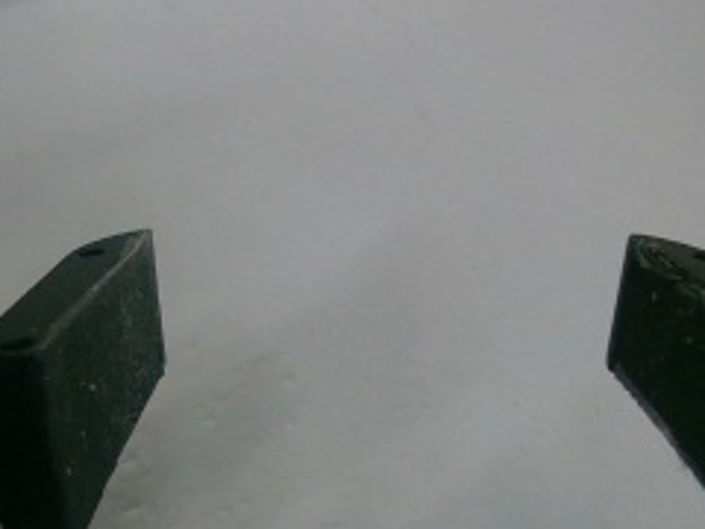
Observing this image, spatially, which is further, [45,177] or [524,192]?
[524,192]

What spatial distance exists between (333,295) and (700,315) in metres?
0.09

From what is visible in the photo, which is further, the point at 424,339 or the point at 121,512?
the point at 424,339

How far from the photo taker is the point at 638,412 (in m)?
0.16

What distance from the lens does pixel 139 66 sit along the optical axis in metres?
0.17

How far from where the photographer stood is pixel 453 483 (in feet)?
0.46

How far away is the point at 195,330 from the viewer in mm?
142

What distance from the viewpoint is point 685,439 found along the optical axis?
0.287ft

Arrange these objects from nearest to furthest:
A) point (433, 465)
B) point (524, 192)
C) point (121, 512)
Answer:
point (121, 512), point (433, 465), point (524, 192)

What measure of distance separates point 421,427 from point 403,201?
0.06 meters

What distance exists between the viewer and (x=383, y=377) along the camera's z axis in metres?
0.15

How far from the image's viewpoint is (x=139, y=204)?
0.15 metres

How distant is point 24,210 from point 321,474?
0.294 feet

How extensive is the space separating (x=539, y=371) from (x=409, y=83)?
0.316 ft

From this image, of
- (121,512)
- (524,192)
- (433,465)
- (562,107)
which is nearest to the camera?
(121,512)

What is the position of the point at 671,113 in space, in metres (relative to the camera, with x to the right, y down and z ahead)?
(0.113, -0.054, 0.229)

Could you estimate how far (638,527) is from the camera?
0.481 ft

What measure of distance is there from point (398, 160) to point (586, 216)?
60 mm

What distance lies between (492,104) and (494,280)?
0.07m

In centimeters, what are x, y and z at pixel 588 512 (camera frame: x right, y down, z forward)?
(5.5, 5.7, 14.5)

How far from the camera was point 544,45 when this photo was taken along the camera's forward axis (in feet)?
0.75

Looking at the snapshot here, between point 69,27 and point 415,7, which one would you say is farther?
point 415,7

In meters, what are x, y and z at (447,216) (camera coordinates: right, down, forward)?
(0.026, -0.013, 0.178)
